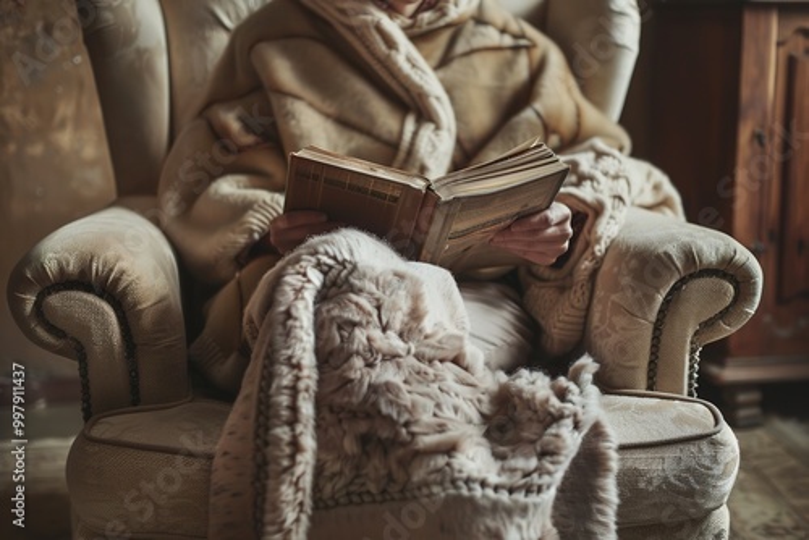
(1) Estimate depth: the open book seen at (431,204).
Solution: 5.3 feet.
